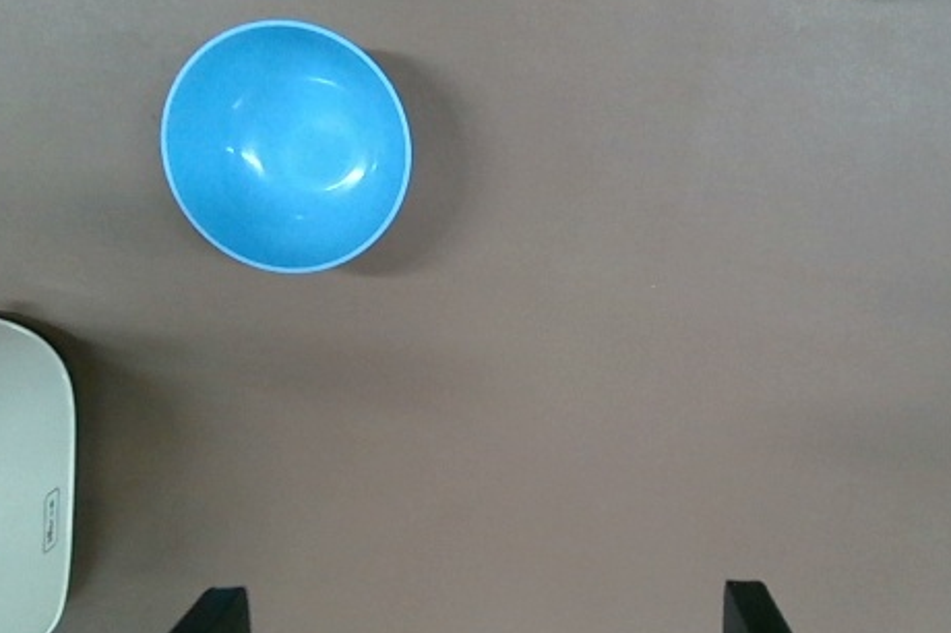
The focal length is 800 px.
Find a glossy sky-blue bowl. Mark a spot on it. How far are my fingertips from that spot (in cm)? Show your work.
Where the fingertips would meet: pixel (491, 599), depth ≈ 16.4 cm
Glossy sky-blue bowl: pixel (284, 123), depth ≈ 47.6 cm
Forward = object depth - fingertip depth = 47.6 - 16.4 = 31.2 cm
Right of the fingertips ≈ -14.3 cm
Down from the fingertips ≈ -16.5 cm
Total distance = √(forward² + right² + down²) = √(31.2² + (-14.3)² + (-16.5)²) = 38.1 cm
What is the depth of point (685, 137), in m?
0.483
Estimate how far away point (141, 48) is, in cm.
47.1
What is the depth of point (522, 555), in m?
0.544
